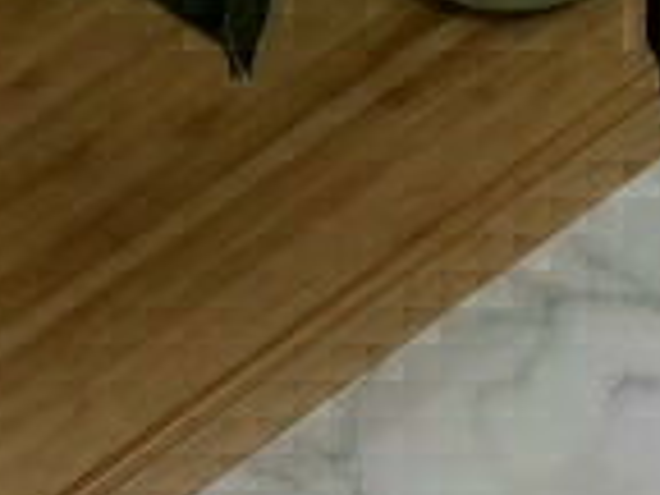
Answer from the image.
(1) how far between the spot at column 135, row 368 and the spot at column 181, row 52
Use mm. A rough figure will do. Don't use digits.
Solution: one hundred five millimetres
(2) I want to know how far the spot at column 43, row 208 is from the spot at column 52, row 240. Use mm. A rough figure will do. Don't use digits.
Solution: eleven millimetres
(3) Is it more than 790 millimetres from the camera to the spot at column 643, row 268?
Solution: no
